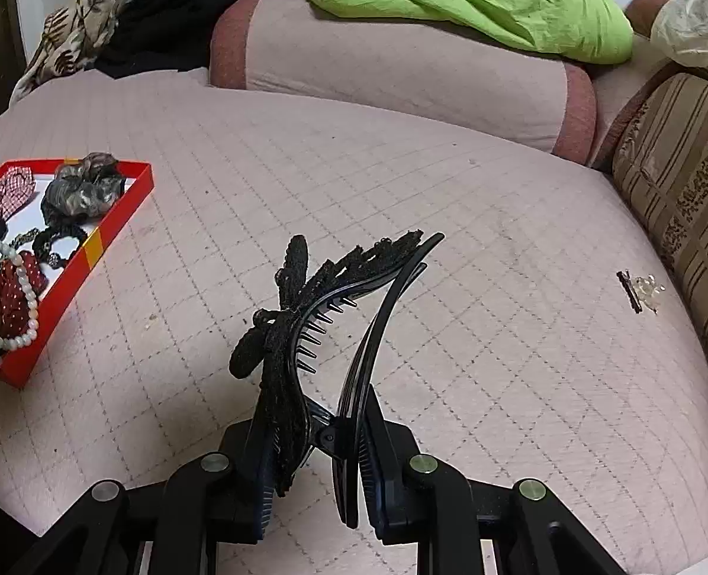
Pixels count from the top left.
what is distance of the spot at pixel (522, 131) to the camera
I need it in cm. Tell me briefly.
Approximately 61.3 cm.

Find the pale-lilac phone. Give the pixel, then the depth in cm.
This image doesn't seem to have a pale-lilac phone in it.

